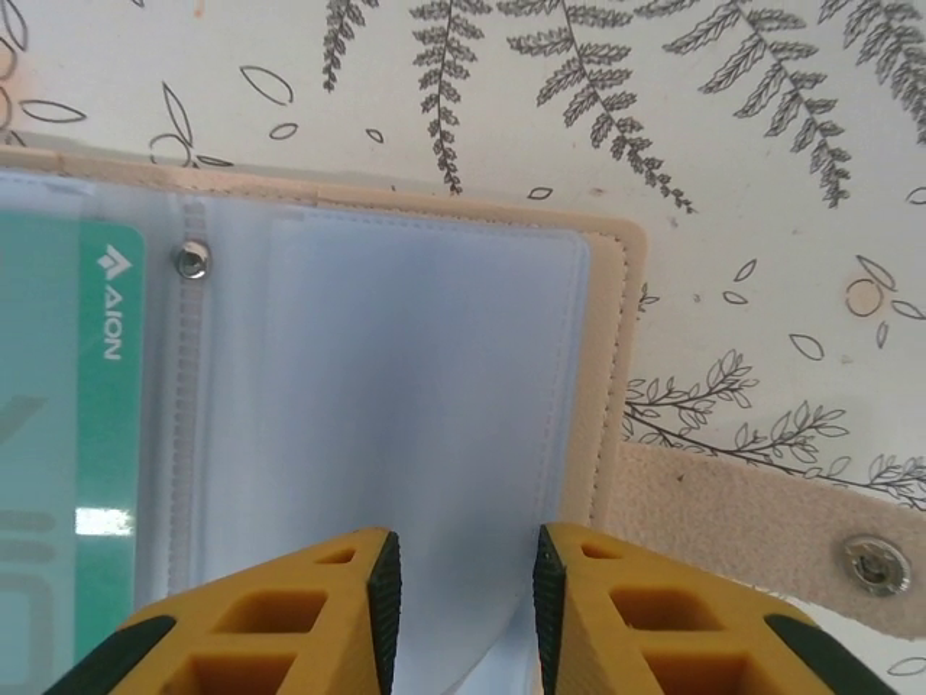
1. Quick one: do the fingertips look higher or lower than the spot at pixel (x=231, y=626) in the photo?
Higher.
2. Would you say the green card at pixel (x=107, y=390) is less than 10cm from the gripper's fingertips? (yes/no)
Yes.
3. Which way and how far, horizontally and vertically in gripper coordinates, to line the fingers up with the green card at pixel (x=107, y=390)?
Left 6.3cm and up 2.2cm.
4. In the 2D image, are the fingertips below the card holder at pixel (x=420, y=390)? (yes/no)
Yes.
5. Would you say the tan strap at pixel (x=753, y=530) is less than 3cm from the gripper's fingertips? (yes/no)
No.
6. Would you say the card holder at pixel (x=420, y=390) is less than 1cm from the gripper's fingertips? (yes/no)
No.
